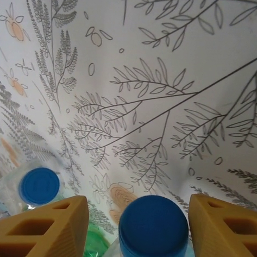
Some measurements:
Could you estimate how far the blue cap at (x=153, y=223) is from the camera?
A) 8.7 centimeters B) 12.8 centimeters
A
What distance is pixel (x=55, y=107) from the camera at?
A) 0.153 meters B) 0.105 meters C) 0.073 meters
A
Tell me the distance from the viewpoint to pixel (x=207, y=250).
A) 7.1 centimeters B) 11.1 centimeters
A
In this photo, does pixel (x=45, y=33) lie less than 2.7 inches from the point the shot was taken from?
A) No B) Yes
A
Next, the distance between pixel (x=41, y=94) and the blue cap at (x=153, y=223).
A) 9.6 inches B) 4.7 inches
B
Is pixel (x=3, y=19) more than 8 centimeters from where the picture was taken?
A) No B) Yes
B
